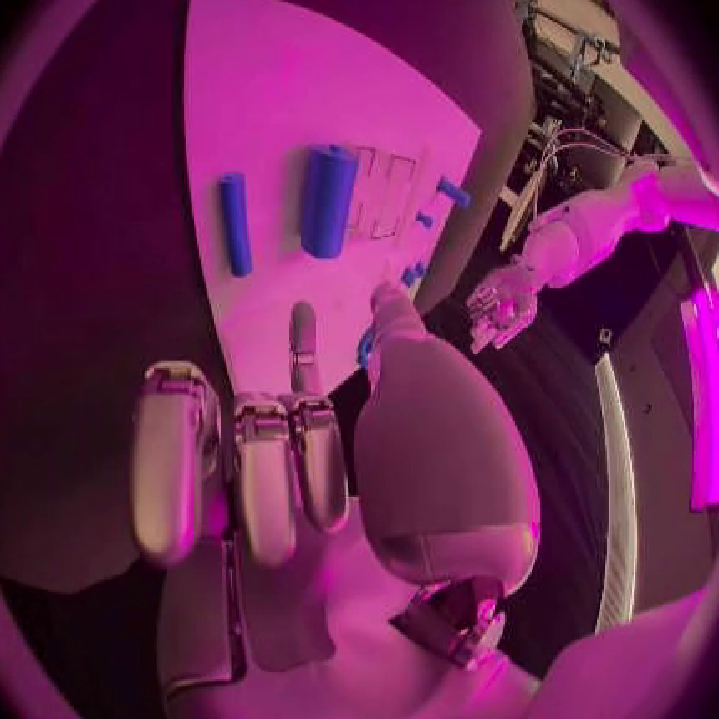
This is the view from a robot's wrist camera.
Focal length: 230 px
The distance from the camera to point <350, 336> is 33.7 cm.
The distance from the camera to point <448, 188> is 24.7 cm.
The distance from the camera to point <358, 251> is 22.8 cm.
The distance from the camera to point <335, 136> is 13.1 cm.
